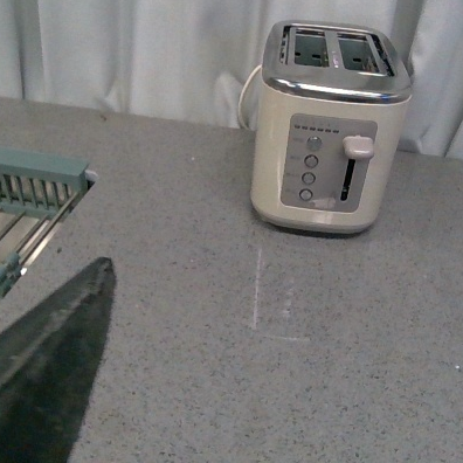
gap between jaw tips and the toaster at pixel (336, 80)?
About 37.4 centimetres from the toaster.

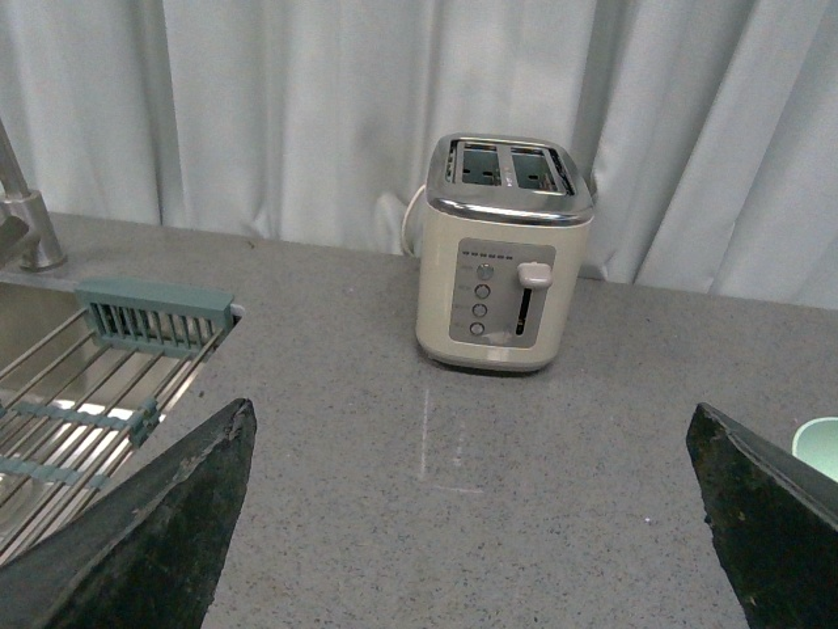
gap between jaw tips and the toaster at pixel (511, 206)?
About 36.3 centimetres from the toaster.

